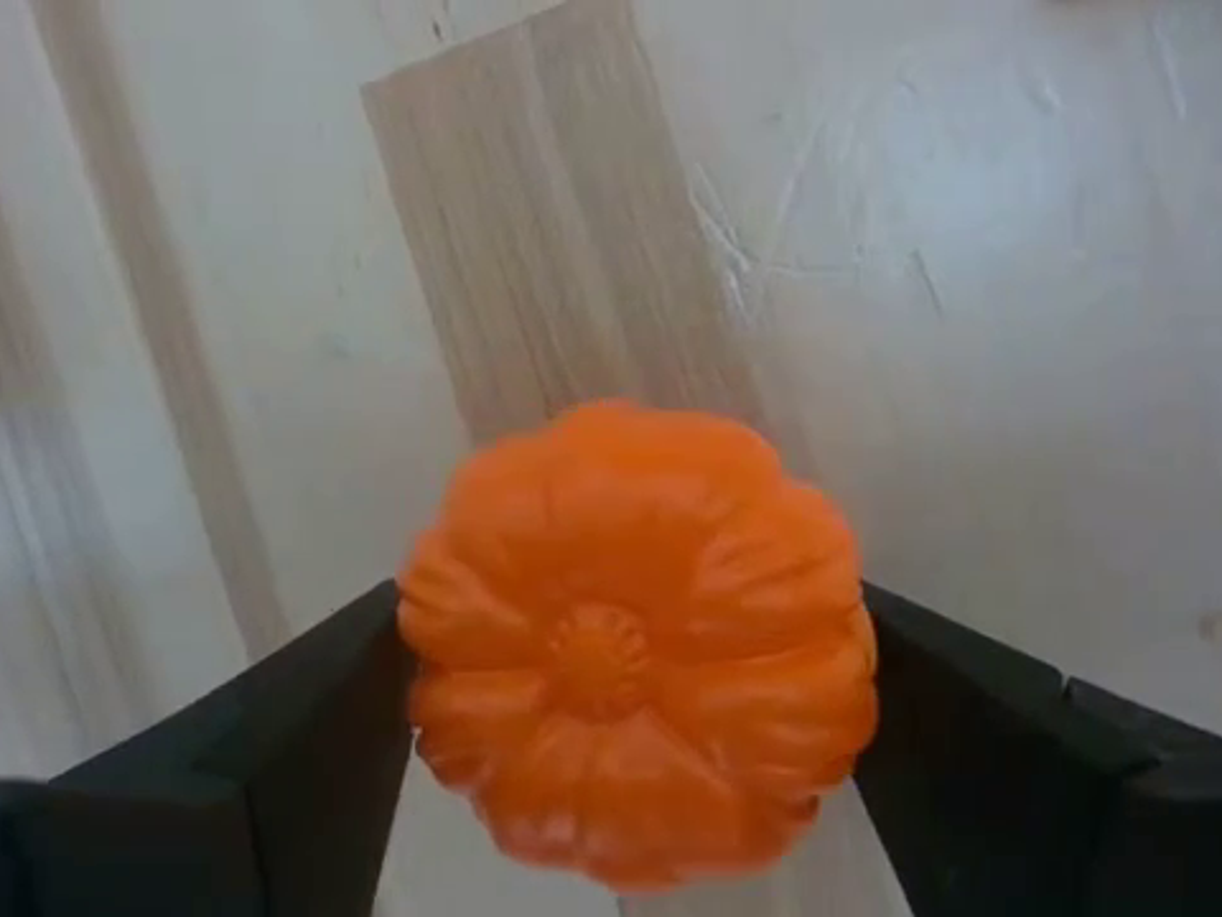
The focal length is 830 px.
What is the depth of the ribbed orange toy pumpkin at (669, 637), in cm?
8.5
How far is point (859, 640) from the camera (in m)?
0.083
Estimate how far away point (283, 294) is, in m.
0.119
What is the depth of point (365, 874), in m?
0.084
